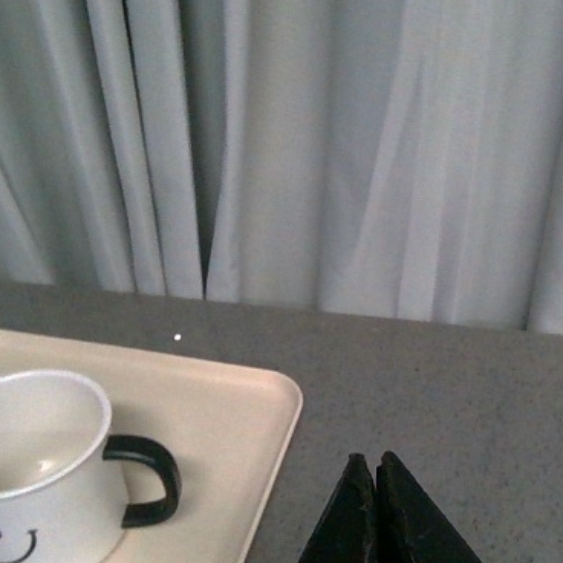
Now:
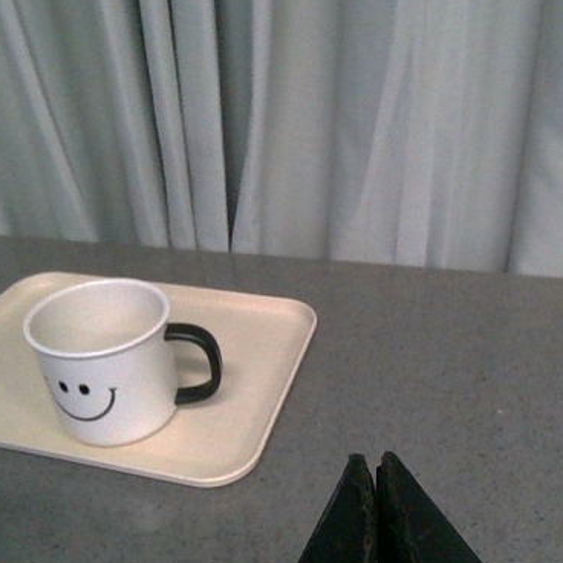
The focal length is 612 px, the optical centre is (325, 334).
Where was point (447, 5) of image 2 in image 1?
[465, 21]
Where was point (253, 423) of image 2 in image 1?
[221, 550]
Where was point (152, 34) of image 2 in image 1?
[104, 50]
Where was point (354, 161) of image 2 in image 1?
[348, 203]
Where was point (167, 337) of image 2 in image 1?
[107, 456]
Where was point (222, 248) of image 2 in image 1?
[195, 295]
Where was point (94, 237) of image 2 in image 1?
[47, 279]
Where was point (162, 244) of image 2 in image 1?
[127, 288]
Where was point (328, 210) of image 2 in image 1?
[317, 255]
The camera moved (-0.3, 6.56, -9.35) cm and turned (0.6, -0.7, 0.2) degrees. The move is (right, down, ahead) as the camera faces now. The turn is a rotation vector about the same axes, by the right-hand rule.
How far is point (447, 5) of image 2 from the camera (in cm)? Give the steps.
Same point in image 1: (465, 21)
Lens distortion: small
Without the rotation = (465, 21) rotated by (-0.6, 0.7, -0.2) degrees = (471, 28)
Parallax in x = 471 - 447 = 24 px
Pixels from centre = 471 - 325 = 146 px
Depth = (focal length · move right - pixels from centre · move ahead) / parallax = (612 · (-0.3) - 146 · (-9.35)) / 24 = (-183.6 - (-1365.1)) / 24 = 1181.5 / 24 = 49.2 cm
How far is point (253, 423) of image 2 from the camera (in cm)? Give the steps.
Same point in image 1: (221, 550)
Lens distortion: small
Without the rotation = (221, 550) rotated by (-0.6, 0.7, -0.2) degrees = (229, 557)
Parallax in y = 557 - 423 = 134 px
Pixels from centre = 557 - 334 = 223 px
Depth = (focal length · move down - pixels from centre · move ahead) / parallax = (612 · 6.56 - 223 · (-9.35)) / 134 = (4014.72 - (-2085.05)) / 134 = 6099.77 / 134 = 45.5 cm
